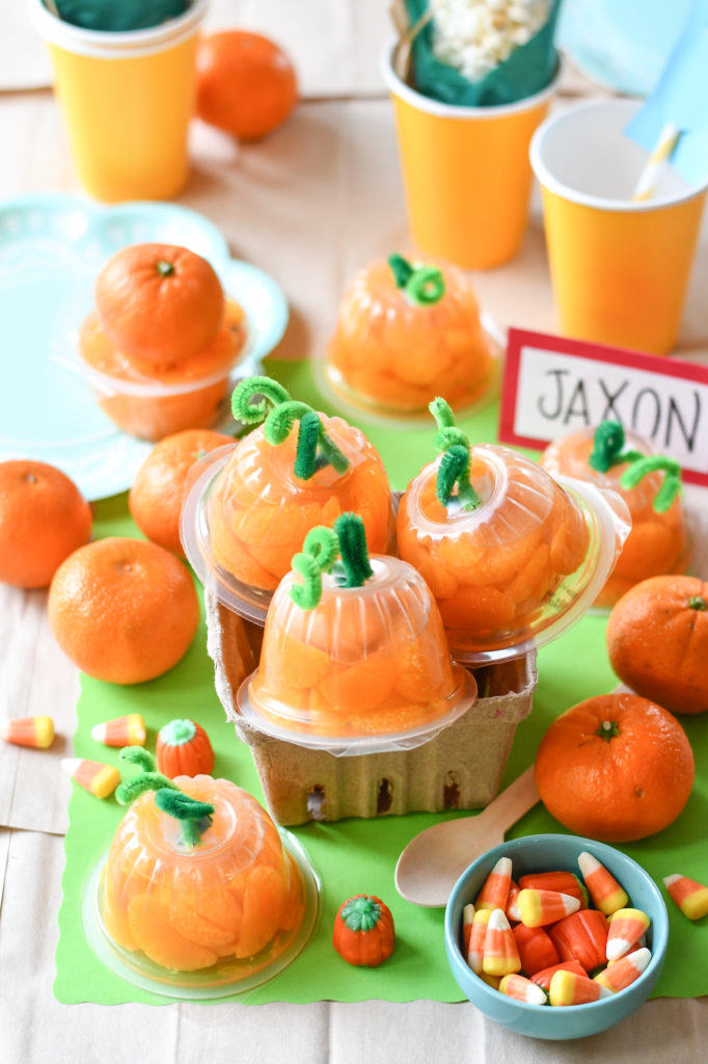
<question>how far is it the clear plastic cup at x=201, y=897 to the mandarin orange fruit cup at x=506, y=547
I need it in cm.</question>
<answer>17.3 cm</answer>
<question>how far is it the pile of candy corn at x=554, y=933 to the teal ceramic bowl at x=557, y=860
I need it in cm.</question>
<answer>2.9 cm</answer>
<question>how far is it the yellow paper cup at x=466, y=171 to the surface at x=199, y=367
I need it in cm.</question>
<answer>19.5 cm</answer>
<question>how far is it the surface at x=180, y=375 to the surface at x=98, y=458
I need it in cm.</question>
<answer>6.6 cm</answer>
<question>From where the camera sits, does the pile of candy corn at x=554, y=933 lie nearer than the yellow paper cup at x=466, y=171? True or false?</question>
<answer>true</answer>
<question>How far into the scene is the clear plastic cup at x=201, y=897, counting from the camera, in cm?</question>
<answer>72.1 cm</answer>
